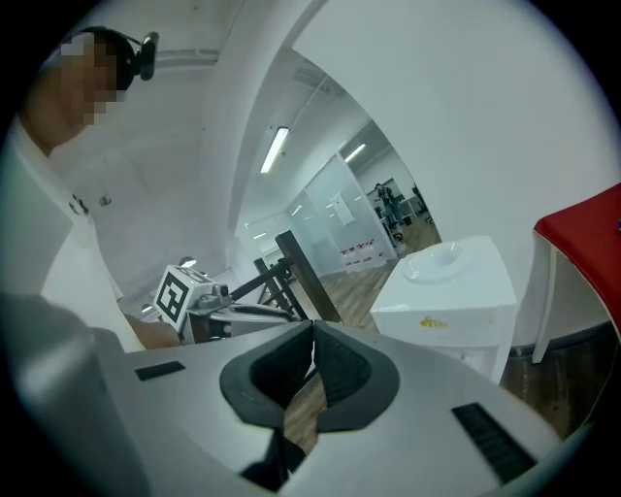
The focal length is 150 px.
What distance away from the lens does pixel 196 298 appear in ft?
0.526

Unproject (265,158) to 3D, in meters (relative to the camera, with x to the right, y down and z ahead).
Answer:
(-0.941, -1.805, 2.536)

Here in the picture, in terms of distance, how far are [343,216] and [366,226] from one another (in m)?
0.569

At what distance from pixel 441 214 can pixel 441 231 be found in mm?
71

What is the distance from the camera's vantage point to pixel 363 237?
117.48 inches

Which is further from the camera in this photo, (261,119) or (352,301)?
(352,301)

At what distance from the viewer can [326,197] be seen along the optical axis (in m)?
3.223

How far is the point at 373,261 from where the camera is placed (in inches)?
111.02

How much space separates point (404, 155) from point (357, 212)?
2510 millimetres

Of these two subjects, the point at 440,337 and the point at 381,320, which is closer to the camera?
the point at 440,337

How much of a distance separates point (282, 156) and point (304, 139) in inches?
23.25

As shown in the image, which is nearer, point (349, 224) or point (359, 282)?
point (359, 282)

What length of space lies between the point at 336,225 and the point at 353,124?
208.7 centimetres

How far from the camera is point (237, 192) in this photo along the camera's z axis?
1839 mm

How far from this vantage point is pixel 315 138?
261.6 cm

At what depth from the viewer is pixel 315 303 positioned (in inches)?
59.96

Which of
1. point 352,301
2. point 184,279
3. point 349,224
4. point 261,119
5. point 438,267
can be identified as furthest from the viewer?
point 349,224

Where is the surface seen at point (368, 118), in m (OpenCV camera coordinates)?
(0.919, -2.212, 1.892)

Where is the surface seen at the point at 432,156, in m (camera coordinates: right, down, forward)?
(0.426, -0.337, 0.388)

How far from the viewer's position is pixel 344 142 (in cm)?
236.7

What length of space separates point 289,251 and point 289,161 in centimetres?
266.0

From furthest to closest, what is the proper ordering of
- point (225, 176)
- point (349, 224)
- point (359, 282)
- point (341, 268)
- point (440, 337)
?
point (341, 268) → point (349, 224) → point (359, 282) → point (225, 176) → point (440, 337)

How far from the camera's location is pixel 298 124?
2142 mm
